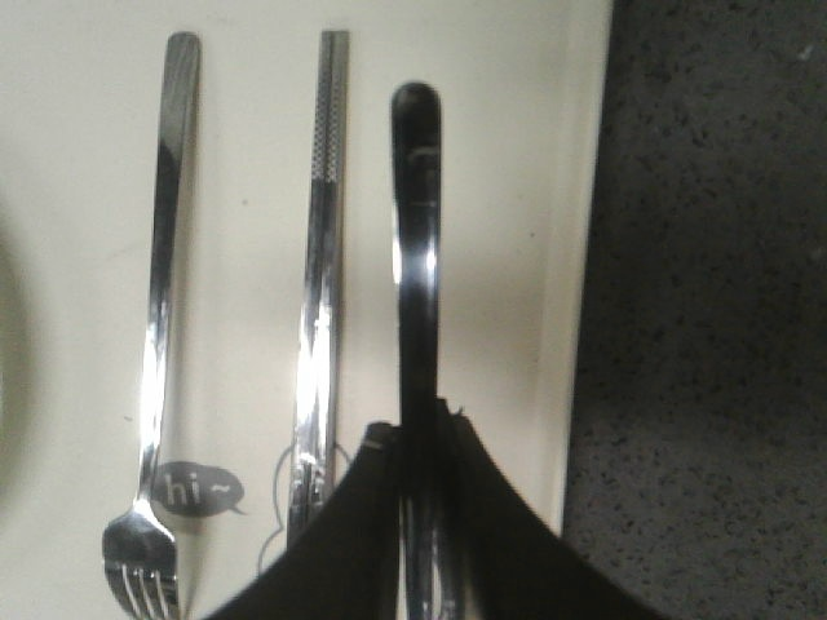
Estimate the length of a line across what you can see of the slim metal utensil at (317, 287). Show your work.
Physical span ≈ 1.1 cm
Opposite edges: (304, 287), (340, 289)
Span in pixels = √((340 - 304)² + (289 - 287)²) = 36 px
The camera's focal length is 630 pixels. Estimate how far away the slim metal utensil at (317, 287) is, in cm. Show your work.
Distance from the camera = focal length · physical span / span in pixels = 630 · 1.1 / 36 = 19.2 cm
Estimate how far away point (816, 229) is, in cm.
17.1
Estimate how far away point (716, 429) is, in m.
0.182
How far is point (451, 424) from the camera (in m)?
0.112
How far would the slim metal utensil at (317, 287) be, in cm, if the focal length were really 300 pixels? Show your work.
Distance from the camera = focal length · physical span / span in pixels = 300 · 1.1 / 36 = 9.2 cm
